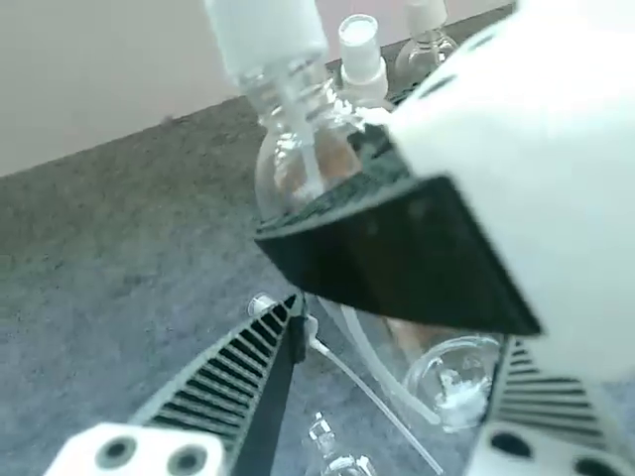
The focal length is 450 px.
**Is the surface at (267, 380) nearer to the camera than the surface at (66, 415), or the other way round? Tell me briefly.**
The surface at (267, 380).

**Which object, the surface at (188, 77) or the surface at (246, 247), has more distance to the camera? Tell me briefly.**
The surface at (188, 77) is the more distant one.

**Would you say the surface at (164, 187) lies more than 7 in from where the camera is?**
Yes.

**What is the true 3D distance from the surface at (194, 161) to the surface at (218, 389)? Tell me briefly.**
Approximately 13.2 in.

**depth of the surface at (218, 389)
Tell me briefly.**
Close to 3.7 in.

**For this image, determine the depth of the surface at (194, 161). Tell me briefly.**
Estimated at 15.7 in.

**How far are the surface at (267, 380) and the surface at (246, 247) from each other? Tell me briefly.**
Close to 8.9 in.

